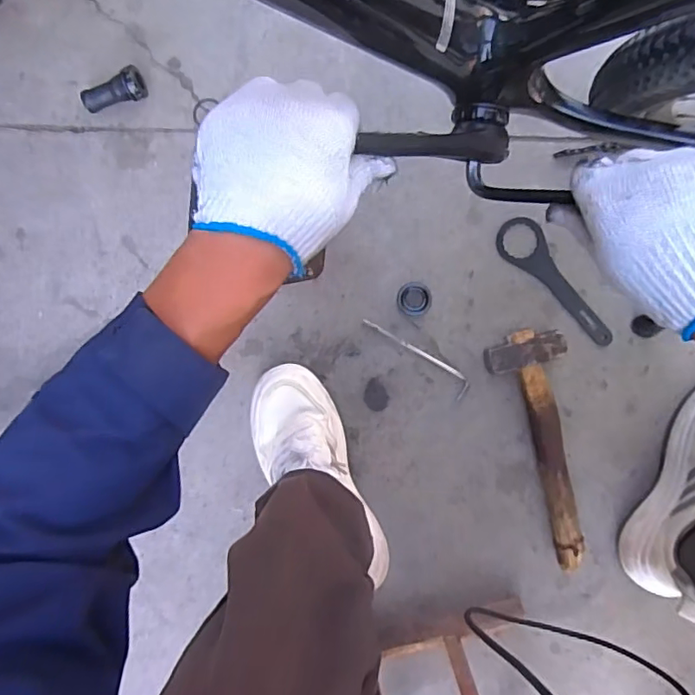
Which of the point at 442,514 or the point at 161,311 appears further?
the point at 442,514

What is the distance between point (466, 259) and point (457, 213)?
60 mm

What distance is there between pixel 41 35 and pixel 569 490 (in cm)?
87.7

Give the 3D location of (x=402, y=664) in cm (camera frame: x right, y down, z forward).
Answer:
(7.1, 41.2, 77.3)

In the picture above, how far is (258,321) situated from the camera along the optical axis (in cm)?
70.7

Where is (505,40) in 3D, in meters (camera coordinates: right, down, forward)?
(0.102, -0.200, 0.345)

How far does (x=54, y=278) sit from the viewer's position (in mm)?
707

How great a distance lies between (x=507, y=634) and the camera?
74.3 cm

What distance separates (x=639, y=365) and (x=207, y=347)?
0.619 meters

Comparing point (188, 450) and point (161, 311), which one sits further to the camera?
point (188, 450)

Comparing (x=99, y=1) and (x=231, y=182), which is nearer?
(x=231, y=182)

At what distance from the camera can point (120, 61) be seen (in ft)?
2.194

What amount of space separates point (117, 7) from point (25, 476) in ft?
2.137

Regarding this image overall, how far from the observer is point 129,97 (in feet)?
2.132

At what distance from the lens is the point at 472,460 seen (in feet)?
2.408

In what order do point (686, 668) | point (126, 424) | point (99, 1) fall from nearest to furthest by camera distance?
1. point (126, 424)
2. point (99, 1)
3. point (686, 668)

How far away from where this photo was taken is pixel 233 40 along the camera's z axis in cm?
67.6

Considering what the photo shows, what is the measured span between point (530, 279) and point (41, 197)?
638 millimetres

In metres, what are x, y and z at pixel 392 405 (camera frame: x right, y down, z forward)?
(0.057, 0.073, 0.724)

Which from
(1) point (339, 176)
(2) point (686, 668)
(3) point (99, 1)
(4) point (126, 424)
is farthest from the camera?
(2) point (686, 668)

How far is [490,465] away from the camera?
73.4cm

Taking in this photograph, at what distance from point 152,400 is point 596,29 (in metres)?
0.346

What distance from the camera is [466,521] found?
2.415 feet
